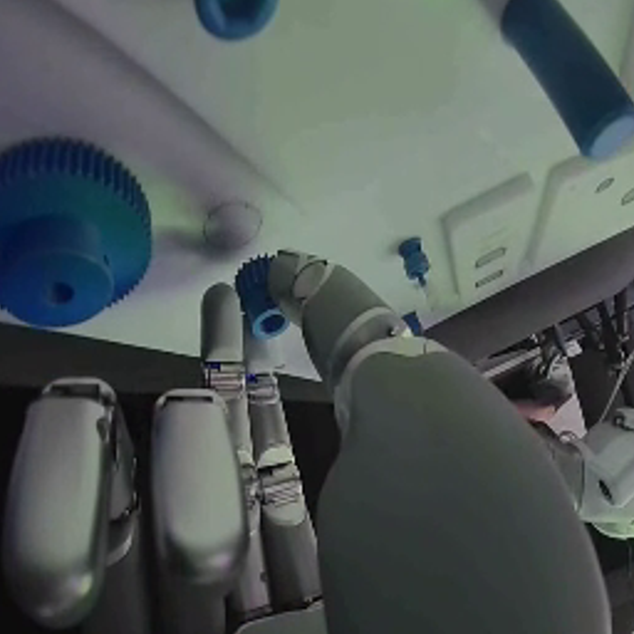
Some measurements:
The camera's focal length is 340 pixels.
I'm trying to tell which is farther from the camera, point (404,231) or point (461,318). point (461,318)
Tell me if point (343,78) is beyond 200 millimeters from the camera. No
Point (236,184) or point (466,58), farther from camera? point (236,184)
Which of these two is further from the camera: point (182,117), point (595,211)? point (595,211)
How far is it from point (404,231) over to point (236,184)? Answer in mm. 94
